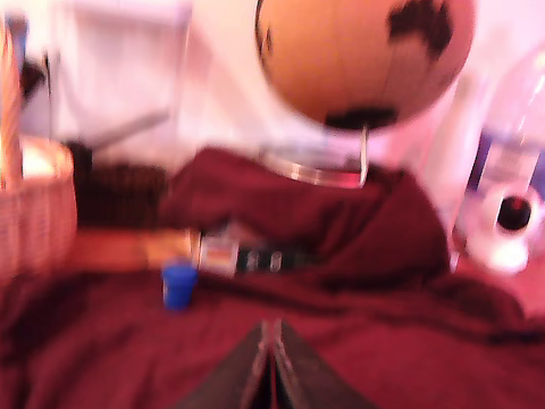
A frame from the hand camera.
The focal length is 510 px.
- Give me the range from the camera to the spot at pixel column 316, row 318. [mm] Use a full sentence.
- Seen from the camera, the spot at pixel column 316, row 318 lies at a depth of 514 mm.
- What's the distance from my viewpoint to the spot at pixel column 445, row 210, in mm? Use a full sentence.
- The distance from the camera to the spot at pixel column 445, row 210 is 820 mm.
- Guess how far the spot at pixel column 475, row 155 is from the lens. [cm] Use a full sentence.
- The spot at pixel column 475, row 155 lies at roughly 80.1 cm from the camera.
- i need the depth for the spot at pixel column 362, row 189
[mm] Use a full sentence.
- The distance from the camera to the spot at pixel column 362, row 189 is 566 mm.
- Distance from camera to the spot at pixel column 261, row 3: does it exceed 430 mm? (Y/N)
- Y.
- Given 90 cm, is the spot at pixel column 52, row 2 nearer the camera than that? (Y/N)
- Y.
